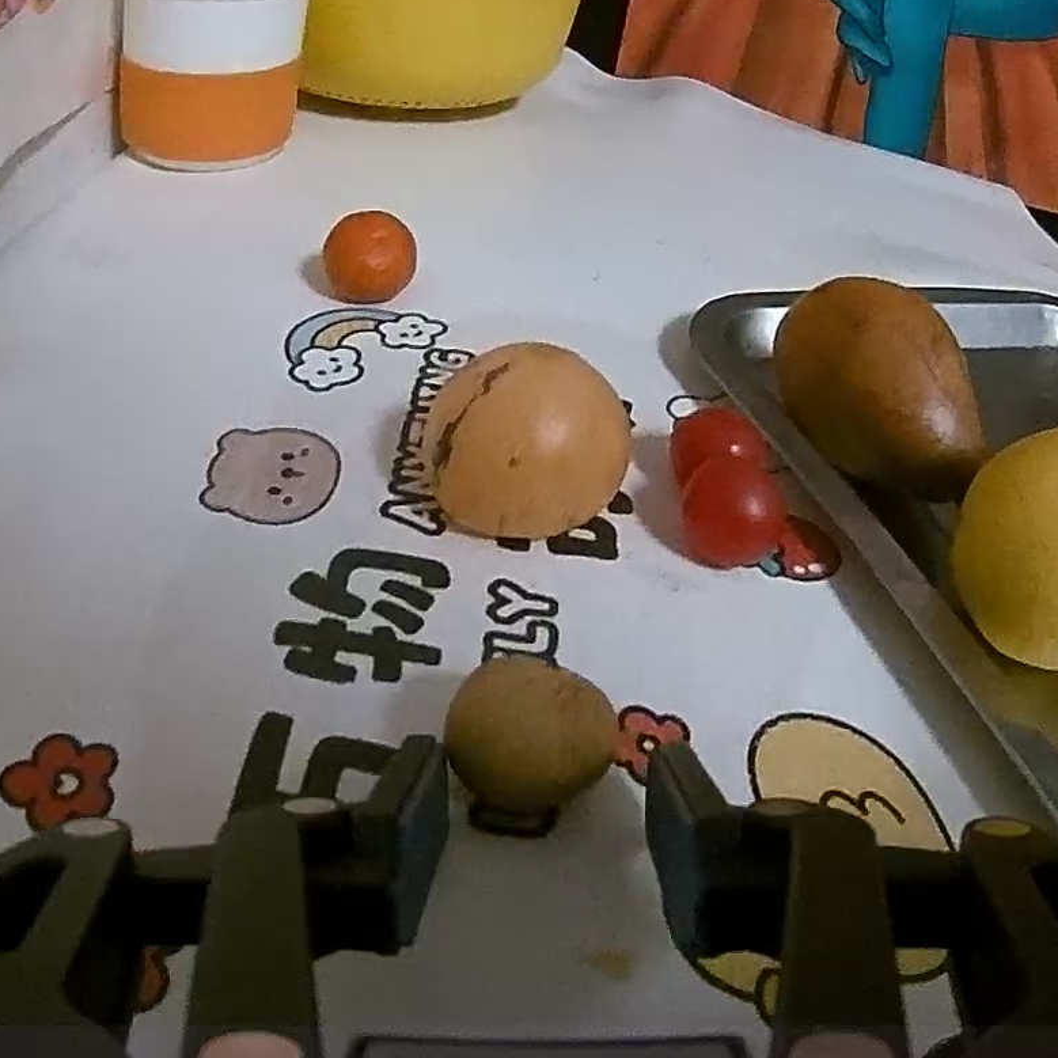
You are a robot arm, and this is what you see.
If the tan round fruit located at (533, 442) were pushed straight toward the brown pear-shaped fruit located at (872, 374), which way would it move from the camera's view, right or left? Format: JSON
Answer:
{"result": "right"}
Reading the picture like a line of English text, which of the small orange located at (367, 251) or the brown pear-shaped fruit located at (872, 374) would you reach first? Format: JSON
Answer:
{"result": "the small orange"}
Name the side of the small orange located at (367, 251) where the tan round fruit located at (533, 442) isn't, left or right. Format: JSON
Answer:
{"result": "left"}
